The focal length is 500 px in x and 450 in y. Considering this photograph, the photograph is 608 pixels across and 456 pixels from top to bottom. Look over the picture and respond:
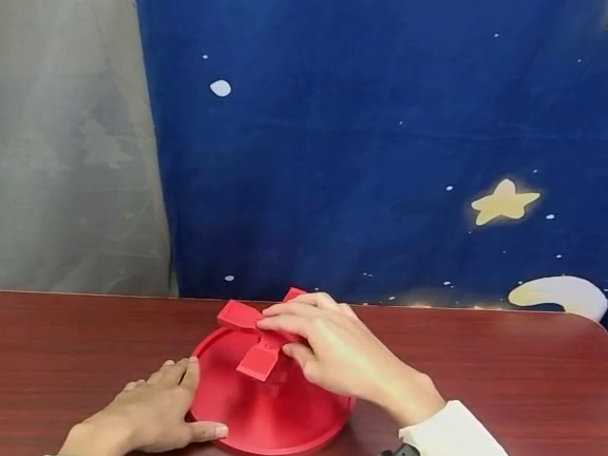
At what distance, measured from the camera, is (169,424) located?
1.437 ft

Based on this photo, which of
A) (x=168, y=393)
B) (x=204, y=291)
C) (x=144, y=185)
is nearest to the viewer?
(x=168, y=393)

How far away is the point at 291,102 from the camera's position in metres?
0.474

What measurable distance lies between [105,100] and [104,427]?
323 millimetres

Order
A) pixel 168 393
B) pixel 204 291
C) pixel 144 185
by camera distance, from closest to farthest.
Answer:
pixel 168 393
pixel 144 185
pixel 204 291

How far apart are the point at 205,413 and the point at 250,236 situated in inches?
8.91

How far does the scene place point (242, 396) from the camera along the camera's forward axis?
54.5 centimetres

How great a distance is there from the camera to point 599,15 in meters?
0.444

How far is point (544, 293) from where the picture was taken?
71.5 centimetres

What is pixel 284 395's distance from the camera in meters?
0.555

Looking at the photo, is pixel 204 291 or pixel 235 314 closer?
pixel 235 314

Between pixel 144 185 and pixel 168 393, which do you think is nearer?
pixel 168 393

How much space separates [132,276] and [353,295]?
0.293 meters

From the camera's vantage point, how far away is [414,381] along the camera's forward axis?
0.409 m

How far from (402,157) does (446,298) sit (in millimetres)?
279

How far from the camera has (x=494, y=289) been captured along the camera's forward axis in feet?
2.277

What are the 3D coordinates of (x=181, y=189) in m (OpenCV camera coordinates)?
(-0.131, -0.045, 0.539)

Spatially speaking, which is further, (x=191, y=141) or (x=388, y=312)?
(x=388, y=312)

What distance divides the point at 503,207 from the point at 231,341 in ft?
1.219

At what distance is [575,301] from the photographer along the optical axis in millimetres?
724

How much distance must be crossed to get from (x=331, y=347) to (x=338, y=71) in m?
0.273

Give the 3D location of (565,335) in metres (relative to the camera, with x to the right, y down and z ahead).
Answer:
(0.374, 0.171, 0.705)

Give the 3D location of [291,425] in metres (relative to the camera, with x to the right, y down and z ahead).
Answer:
(-0.014, 0.236, 0.523)
